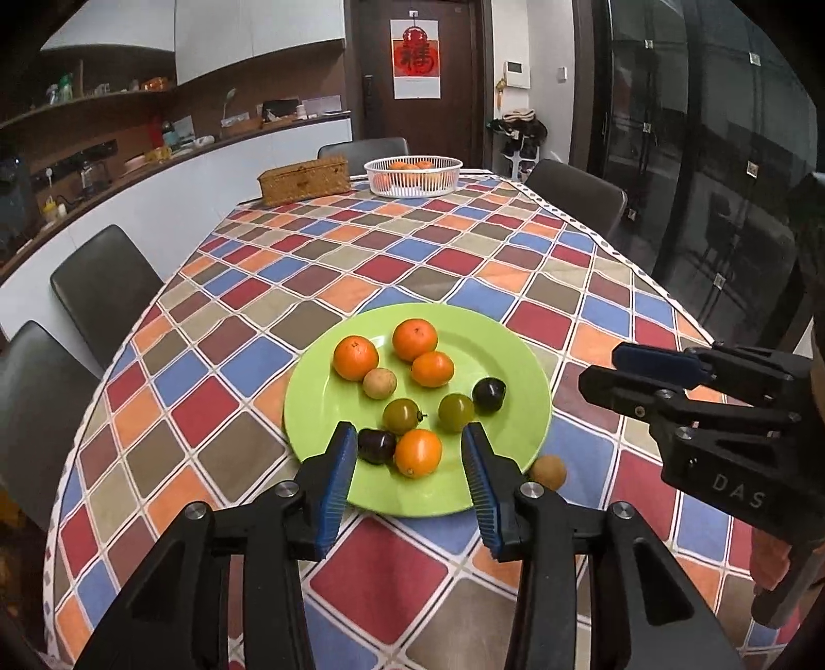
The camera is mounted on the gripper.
Q: From where the camera stands, is the white basket or the tan fruit near x=379, y=382 closer?
A: the tan fruit
Q: How broad is the tan fruit near x=379, y=382?
A: 0.027 meters
Q: For this image, determine the depth of the green plate.
A: 0.288 meters
